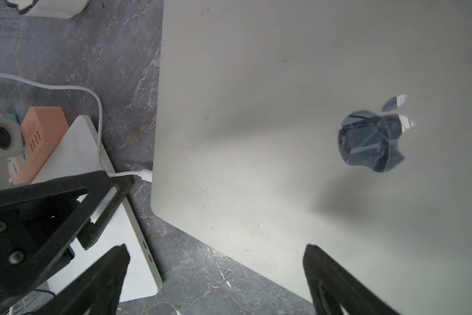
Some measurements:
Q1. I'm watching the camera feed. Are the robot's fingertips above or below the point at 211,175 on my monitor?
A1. In the shot, the robot's fingertips are below the point at 211,175.

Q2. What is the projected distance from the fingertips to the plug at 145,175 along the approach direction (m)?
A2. About 0.090 m.

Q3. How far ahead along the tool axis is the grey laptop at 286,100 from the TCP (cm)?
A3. Close to 5.2 cm.

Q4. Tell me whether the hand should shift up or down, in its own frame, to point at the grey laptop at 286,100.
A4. Move the gripper up.

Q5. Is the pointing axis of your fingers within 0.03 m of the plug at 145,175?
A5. no

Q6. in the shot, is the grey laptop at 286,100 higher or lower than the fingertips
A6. The grey laptop at 286,100 is higher in the shot.

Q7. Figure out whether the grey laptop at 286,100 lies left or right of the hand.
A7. For the grey laptop at 286,100, it's right.

